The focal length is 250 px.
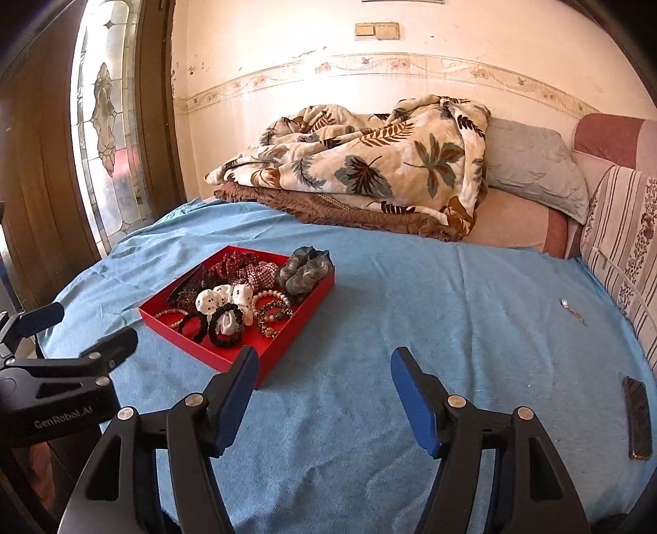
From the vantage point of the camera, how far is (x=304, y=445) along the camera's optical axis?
0.20 metres

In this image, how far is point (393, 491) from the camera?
15.4cm

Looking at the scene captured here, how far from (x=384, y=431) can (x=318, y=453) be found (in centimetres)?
6.6

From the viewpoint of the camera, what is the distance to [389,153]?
21.06 inches

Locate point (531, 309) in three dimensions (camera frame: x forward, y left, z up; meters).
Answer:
(0.334, -0.369, -0.045)

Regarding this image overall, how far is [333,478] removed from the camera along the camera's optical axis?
17.0 cm

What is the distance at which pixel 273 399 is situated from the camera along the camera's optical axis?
244mm

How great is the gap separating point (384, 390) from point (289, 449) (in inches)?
4.71

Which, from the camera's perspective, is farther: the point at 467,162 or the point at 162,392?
the point at 467,162

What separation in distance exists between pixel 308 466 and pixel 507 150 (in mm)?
762

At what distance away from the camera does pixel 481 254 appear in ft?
1.67

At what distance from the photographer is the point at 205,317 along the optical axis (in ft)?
1.03

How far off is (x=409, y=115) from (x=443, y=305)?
2.081ft

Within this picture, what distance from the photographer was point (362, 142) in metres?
0.58

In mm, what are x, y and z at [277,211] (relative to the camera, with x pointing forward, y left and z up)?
(699, 134, 209)

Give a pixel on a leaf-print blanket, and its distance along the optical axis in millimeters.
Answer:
(370, 164), 552 millimeters

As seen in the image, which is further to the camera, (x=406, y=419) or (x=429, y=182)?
(x=429, y=182)

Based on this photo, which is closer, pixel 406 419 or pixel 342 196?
pixel 406 419

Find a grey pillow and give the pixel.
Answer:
(533, 172)
